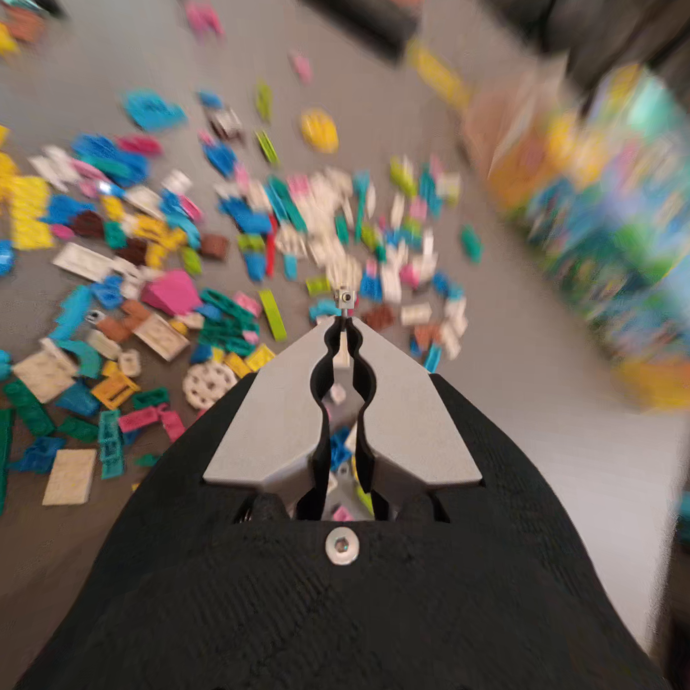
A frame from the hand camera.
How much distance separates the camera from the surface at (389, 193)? 25.2 centimetres.
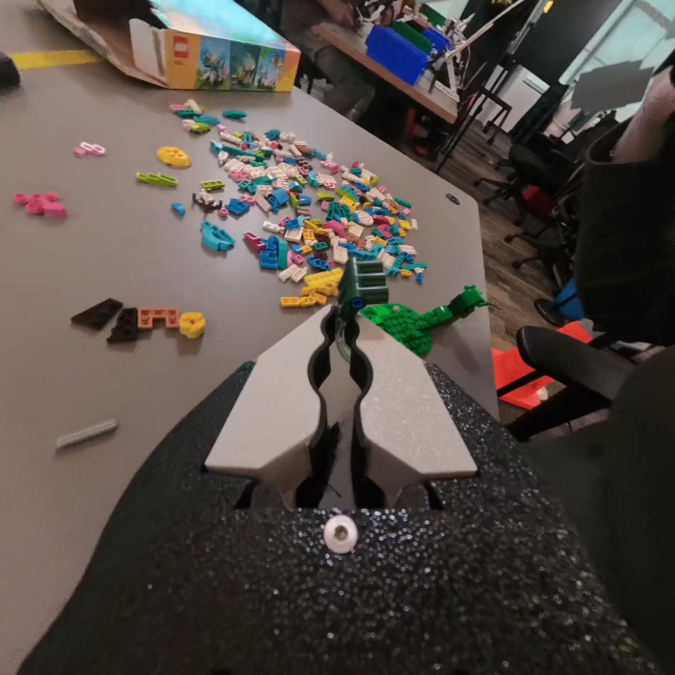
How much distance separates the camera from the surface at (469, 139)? 432.6 centimetres.
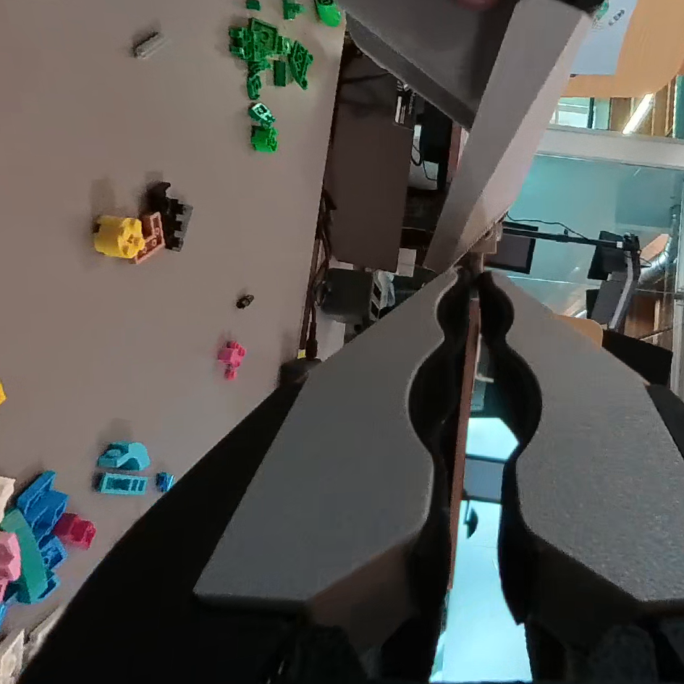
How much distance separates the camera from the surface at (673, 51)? 60.2 centimetres.
